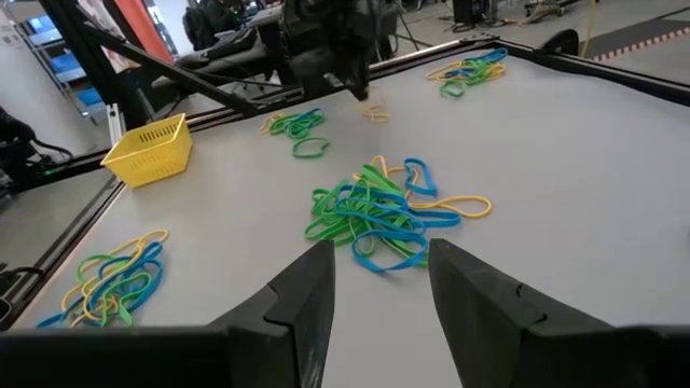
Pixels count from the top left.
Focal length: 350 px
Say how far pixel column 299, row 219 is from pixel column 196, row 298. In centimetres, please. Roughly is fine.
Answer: 12 centimetres
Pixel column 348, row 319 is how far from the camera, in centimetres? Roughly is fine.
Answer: 24 centimetres
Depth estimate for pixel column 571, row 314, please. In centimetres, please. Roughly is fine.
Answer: 6 centimetres
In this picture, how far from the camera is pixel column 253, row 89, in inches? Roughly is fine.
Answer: 38 inches
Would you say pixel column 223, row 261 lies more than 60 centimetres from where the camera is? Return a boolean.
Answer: false
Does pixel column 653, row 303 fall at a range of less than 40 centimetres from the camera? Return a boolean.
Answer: true
